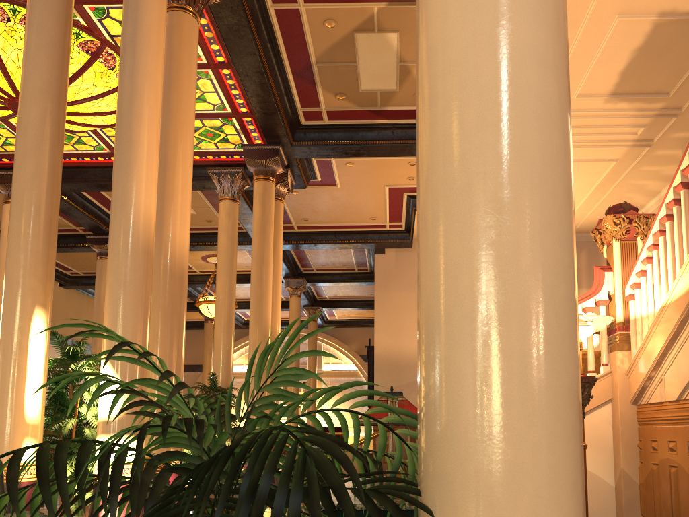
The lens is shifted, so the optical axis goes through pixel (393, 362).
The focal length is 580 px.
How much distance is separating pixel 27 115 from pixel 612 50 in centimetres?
721

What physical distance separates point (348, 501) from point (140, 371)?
13.6 ft

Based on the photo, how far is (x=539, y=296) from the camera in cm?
115

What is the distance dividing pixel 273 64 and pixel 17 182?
4347 millimetres

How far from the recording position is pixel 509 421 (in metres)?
1.11

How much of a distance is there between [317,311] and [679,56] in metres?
15.6

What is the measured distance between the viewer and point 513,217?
1160 millimetres

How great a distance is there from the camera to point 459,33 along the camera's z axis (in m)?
1.24

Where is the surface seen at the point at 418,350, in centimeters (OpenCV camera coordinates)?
(6, -3, 130)

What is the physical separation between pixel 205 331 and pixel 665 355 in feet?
64.5

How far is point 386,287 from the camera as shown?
15650 mm

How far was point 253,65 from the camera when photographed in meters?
7.63

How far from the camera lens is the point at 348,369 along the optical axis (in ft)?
87.2

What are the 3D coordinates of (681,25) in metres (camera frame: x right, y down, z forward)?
(3.71, -4.37, 7.58)

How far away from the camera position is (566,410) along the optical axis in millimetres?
1152

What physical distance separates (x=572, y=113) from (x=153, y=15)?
694 cm

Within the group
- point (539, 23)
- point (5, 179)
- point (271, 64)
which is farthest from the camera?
point (5, 179)

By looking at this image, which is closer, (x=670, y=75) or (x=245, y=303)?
(x=670, y=75)

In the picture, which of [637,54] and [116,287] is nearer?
[116,287]

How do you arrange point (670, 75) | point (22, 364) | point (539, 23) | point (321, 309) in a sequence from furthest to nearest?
point (321, 309) > point (670, 75) > point (22, 364) > point (539, 23)

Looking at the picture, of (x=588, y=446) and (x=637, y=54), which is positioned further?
(x=637, y=54)

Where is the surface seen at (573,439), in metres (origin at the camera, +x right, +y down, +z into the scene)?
(0.37, 0.15, 1.16)

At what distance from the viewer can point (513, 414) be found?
1112 millimetres
